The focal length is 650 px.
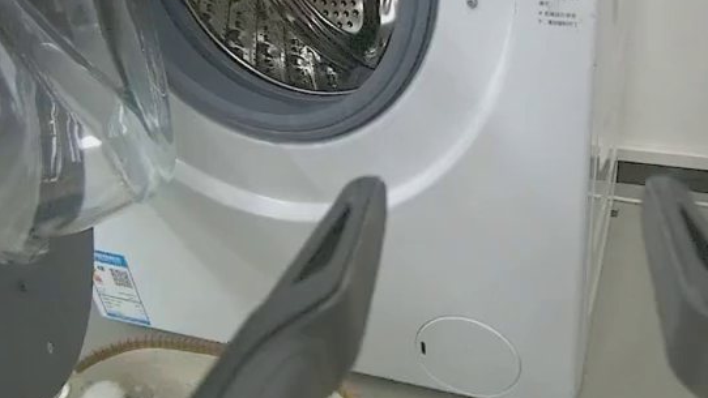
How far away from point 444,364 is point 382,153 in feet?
0.807

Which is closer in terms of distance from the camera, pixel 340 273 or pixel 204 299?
pixel 340 273

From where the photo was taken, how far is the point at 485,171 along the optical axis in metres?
0.534

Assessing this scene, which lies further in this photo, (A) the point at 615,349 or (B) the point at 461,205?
(A) the point at 615,349

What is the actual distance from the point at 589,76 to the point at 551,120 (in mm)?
48

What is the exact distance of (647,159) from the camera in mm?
996

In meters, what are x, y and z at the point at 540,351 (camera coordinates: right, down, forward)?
(0.181, 0.150, 0.617)

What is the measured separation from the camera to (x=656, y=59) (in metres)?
0.913

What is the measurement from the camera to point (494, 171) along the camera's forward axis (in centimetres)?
53.0

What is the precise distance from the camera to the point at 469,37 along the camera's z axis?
496 mm

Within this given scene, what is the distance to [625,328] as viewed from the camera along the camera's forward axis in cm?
78.0

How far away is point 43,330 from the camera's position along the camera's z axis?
41.2cm

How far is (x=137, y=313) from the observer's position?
86.9cm

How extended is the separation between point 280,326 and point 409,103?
48.2 cm

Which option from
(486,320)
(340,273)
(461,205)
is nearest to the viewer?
(340,273)

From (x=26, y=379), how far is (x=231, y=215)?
0.331 m

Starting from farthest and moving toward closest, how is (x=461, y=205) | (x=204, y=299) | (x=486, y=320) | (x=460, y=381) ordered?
(x=204, y=299), (x=460, y=381), (x=486, y=320), (x=461, y=205)

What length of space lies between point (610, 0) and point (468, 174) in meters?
0.185

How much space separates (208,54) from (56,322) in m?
0.350

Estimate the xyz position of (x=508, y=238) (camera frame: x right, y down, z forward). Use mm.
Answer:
(136, 35, 559)

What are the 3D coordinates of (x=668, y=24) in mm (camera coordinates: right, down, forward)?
(467, -265, 881)

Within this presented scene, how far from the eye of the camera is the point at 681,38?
88.1cm

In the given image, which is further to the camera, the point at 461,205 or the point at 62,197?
the point at 461,205
